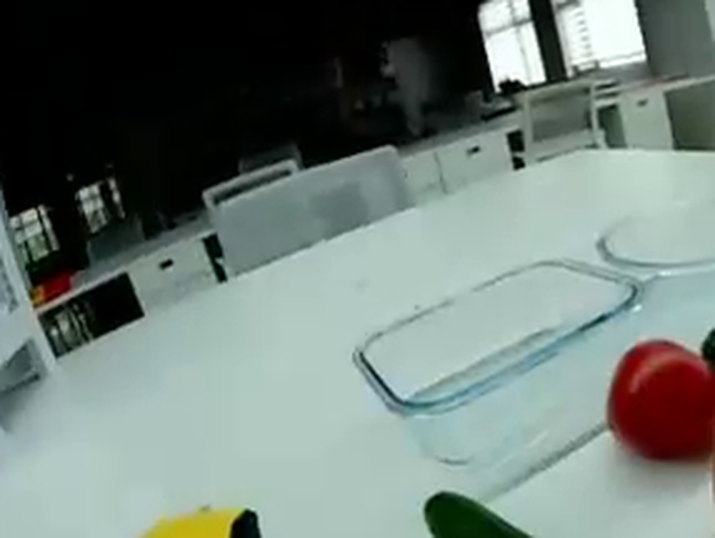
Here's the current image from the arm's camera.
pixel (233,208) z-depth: 1.21 metres
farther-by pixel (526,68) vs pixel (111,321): 1.71 metres
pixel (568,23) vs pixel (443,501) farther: pixel (568,23)
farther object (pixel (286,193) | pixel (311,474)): pixel (286,193)
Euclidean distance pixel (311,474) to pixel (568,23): 5.13 metres
